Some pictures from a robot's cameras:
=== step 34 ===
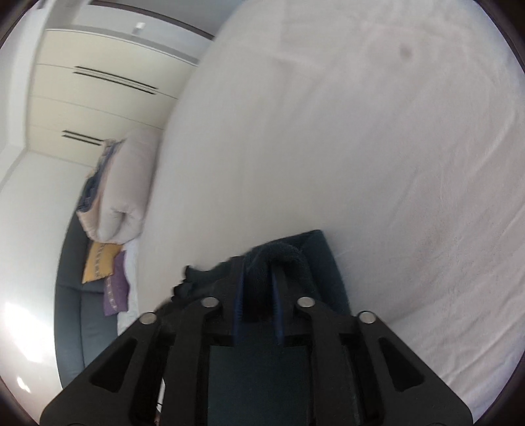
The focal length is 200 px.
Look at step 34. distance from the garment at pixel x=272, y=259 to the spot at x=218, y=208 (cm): 19.6
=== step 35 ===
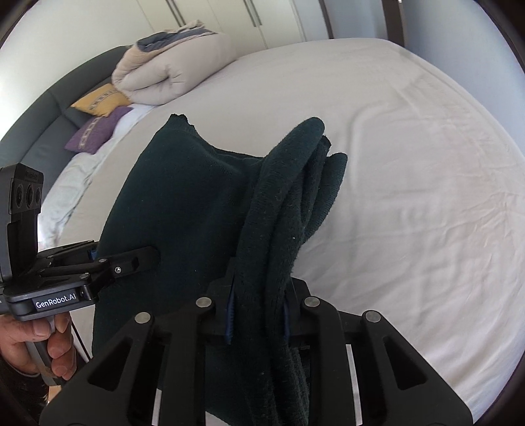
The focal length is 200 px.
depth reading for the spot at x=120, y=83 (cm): 92.8
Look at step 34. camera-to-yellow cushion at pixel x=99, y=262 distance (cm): 114.3
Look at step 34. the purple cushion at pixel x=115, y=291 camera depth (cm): 101.3
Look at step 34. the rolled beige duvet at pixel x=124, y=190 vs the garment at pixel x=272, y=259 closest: garment
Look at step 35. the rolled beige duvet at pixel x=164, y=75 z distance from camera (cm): 82.7
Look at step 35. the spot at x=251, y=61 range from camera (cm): 96.5
